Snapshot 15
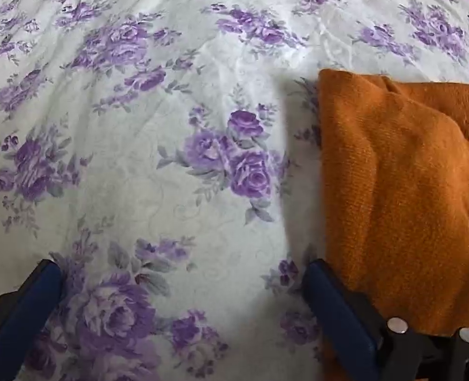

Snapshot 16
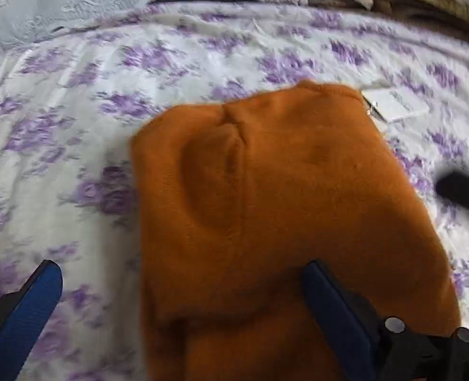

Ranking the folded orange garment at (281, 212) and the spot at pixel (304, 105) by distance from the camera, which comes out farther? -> spot at pixel (304, 105)
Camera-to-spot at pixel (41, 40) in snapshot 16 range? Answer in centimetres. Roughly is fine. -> 41
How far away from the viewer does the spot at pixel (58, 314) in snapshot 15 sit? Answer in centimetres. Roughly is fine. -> 8
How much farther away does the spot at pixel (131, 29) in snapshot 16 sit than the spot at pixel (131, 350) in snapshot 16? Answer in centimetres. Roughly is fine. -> 23
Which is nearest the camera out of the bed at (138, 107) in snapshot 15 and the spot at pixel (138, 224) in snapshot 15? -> spot at pixel (138, 224) in snapshot 15
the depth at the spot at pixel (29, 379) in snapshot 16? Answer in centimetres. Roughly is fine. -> 9
